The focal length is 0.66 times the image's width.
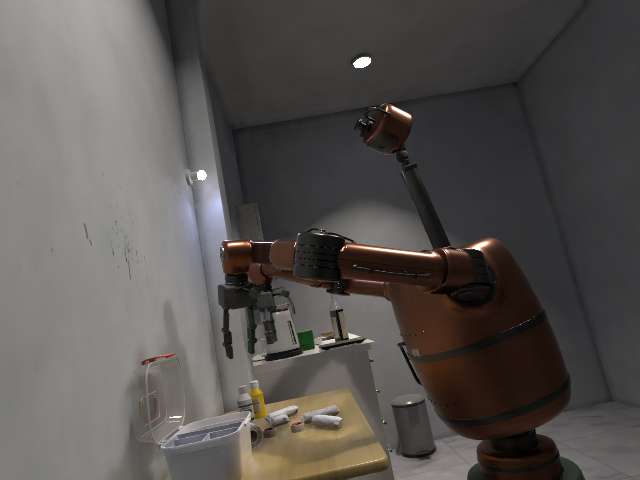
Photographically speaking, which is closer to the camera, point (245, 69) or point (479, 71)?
point (245, 69)

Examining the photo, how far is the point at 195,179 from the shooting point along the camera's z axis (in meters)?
1.611

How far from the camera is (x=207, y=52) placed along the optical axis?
2603mm

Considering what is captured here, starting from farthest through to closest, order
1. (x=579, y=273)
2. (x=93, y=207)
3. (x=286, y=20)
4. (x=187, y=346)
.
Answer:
1. (x=579, y=273)
2. (x=286, y=20)
3. (x=187, y=346)
4. (x=93, y=207)

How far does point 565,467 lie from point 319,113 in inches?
122.41

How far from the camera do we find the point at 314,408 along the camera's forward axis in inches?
50.46

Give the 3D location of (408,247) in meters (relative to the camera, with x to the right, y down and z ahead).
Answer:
(0.724, 0.061, 3.491)

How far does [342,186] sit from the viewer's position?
3573 mm

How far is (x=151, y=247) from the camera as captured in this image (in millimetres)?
1071

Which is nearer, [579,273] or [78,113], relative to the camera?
[78,113]

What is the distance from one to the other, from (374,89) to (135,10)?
2.392m

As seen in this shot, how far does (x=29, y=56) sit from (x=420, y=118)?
133.85 inches

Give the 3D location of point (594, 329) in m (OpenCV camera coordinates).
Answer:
(2.166, 0.706, 3.368)

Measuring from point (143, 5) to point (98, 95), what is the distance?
2.375ft

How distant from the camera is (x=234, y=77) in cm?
291.0

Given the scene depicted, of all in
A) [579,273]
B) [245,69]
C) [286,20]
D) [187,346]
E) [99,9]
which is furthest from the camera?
[579,273]

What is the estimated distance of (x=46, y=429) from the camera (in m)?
0.546

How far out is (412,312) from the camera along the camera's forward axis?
44.89 inches

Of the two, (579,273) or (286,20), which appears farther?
(579,273)

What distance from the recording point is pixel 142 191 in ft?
3.548

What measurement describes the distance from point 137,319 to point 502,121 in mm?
3644

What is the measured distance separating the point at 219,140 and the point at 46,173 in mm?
2163

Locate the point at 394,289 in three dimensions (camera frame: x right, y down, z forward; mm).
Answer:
(212, 141, 1215)
